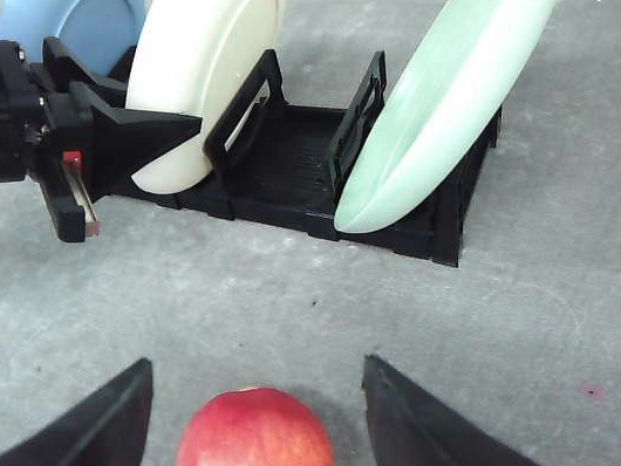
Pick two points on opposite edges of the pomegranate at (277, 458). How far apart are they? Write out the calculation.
True size ≈ 7.6 cm
Endpoints: (176, 458), (334, 458)
Apparent size = 334 - 176 = 158 px
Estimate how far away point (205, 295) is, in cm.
37.9
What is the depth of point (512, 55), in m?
0.215
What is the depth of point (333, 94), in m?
0.467
